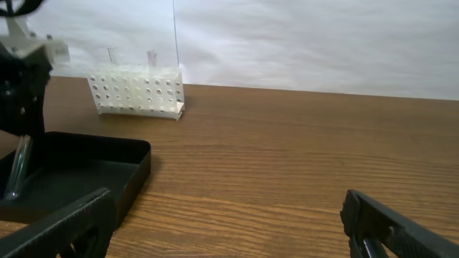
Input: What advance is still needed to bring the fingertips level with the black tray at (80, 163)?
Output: 21.5 cm
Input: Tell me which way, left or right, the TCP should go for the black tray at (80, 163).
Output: left
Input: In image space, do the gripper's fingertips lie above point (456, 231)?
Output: yes
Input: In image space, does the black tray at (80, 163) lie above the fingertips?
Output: yes
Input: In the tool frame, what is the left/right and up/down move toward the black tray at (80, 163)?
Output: left: 23.2 cm; down: 14.1 cm
